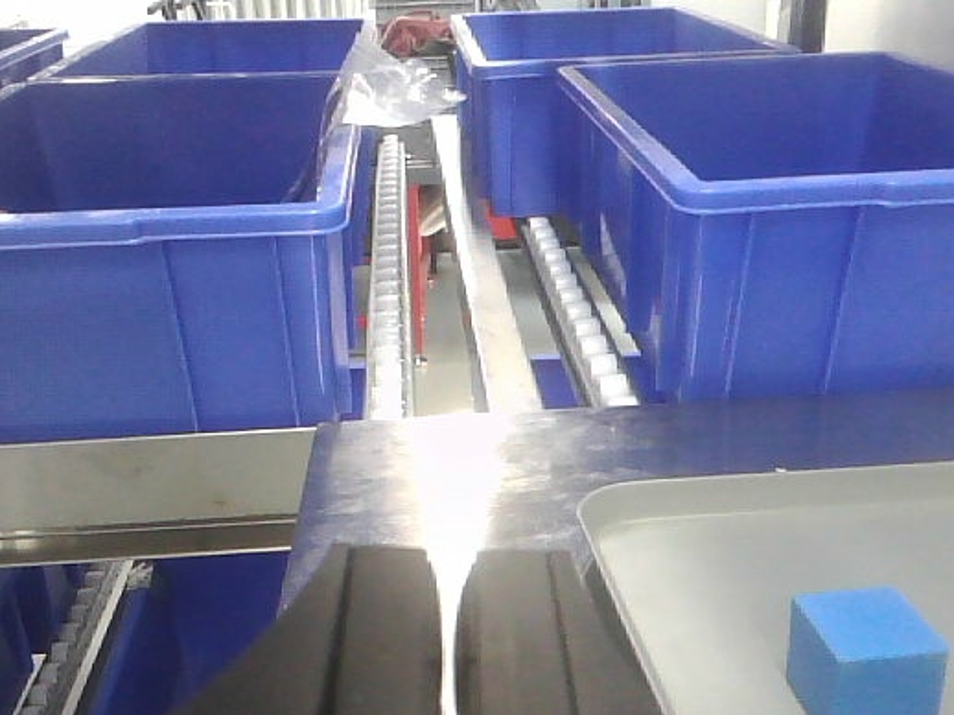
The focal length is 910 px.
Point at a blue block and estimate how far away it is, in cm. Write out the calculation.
Position in the image: (864, 664)
Endpoints: (787, 667), (945, 667)
Size in the image = 945 - 787 = 158 px
True size ≈ 4.5 cm
Distance from the camera = focal length * true size / size in the image = 910 * 4.5 / 158 = 25.9 cm
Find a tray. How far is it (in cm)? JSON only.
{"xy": [684, 553], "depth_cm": 41.0}
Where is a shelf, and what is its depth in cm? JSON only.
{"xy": [76, 494], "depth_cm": 62.0}
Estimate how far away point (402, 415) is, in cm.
61.2
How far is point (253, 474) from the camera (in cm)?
61.6
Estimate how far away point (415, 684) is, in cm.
9.1
